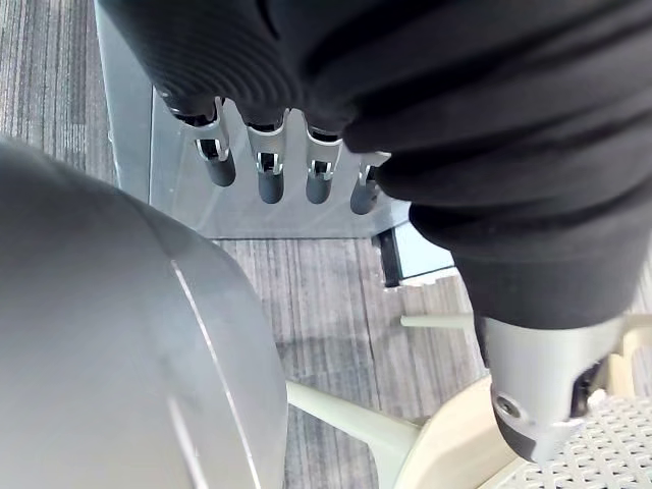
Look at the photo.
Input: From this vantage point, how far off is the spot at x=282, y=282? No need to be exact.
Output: It's roughly 28 inches from the lens.
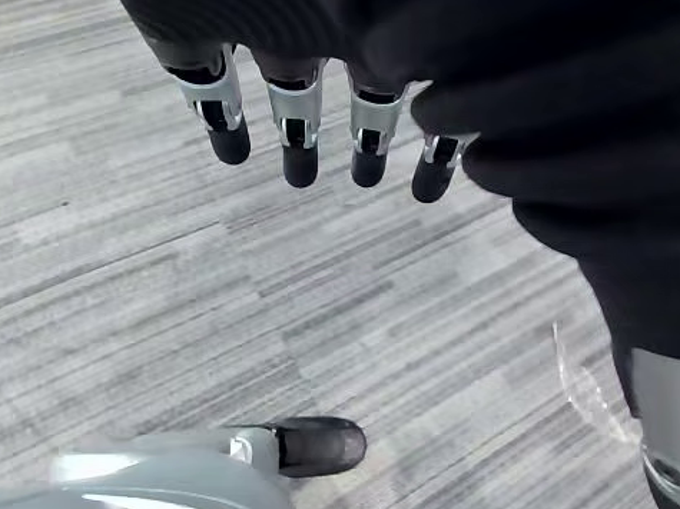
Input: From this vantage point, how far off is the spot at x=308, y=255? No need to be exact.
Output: It's roughly 25 inches from the lens.
